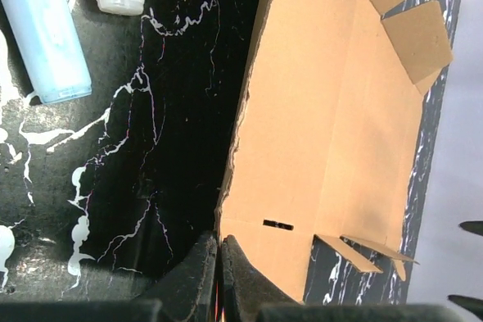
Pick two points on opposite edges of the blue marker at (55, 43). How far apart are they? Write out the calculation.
Physical size: about 2.3 cm
Endpoints: (21, 56), (77, 36)
Size in the image = sqrt((77 - 21)^2 + (56 - 36)^2) = 59 px
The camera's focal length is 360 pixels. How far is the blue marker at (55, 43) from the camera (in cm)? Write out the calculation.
Depth = focal length * physical size / size in the image = 360 * 2.3 / 59 = 14.0 cm
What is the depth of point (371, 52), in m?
0.40
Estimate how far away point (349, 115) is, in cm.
37.4
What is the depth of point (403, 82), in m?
0.51
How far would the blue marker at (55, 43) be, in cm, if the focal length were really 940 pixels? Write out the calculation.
Depth = focal length * physical size / size in the image = 940 * 2.3 / 59 = 36.6 cm
